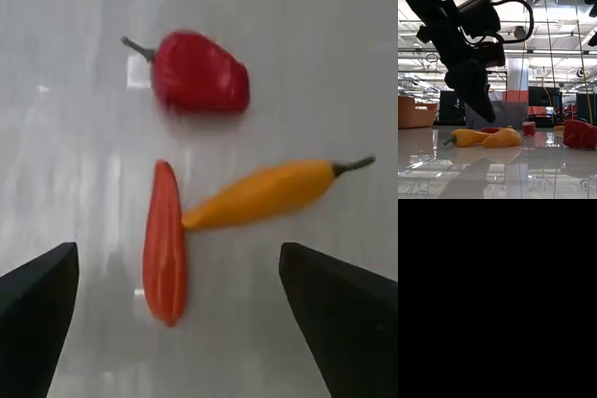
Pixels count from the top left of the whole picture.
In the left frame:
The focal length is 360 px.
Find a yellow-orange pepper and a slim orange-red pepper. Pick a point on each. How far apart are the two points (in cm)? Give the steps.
Yellow-orange pepper: at (267, 196), depth ≈ 12.3 cm
Slim orange-red pepper: at (165, 245), depth ≈ 12.6 cm
Difference in the image plane ≈ 3.9 cm
Depth difference = 12.6 - 12.3 = 0.3 cm
Total distance = sqrt(difference in the image plane^2 + depth difference^2) = sqrt(3.9^2 + 0.3^2) = 3.9 cm
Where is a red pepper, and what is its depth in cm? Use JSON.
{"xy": [201, 73], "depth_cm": 12.4}
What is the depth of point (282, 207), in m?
0.125
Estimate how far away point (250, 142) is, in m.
0.140
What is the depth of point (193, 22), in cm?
15.2
